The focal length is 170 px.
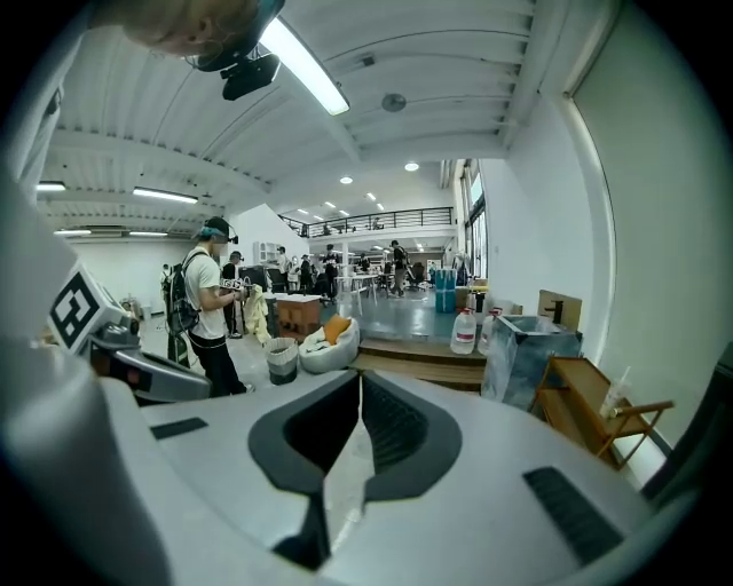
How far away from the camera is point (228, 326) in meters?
2.758

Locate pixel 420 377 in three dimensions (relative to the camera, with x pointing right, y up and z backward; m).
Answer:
(0.575, -0.924, -1.601)

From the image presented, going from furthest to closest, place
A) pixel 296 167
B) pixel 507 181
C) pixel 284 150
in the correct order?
1. pixel 296 167
2. pixel 284 150
3. pixel 507 181

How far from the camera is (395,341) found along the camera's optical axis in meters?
2.272

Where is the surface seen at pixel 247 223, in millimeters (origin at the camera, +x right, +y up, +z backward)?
(-3328, 1805, -4215)

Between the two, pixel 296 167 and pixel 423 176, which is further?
pixel 423 176

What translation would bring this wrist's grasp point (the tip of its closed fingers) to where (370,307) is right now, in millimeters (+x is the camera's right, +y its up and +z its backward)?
(142, -425, -3905)

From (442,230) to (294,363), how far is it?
22.867 ft

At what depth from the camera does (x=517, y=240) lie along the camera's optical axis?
1684mm

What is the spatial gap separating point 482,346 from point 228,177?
4.340 metres

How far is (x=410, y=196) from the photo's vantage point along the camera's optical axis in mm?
6659

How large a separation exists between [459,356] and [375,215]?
6.261m

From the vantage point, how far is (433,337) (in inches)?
85.34

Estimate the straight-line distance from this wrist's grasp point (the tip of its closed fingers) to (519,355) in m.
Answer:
1.234

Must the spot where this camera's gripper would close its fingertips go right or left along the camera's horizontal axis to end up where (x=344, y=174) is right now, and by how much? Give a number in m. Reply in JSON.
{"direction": "left", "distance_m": 0.304}

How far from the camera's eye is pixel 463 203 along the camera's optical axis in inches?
225.86

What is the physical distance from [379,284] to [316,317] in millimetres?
3990

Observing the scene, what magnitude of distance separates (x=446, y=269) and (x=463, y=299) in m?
0.767

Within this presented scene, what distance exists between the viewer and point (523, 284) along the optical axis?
1557 millimetres

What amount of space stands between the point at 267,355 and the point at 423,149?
3.043 m

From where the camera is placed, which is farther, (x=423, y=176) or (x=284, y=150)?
(x=423, y=176)

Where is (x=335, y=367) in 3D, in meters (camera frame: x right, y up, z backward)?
(-0.332, -0.909, -1.811)

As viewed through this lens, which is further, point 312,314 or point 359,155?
point 312,314

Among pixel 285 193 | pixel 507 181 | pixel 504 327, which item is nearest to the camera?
pixel 504 327

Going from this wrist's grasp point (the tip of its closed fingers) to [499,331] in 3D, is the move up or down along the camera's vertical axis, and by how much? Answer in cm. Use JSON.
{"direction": "down", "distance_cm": 28.8}

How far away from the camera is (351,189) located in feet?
21.440

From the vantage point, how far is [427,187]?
6.462 meters
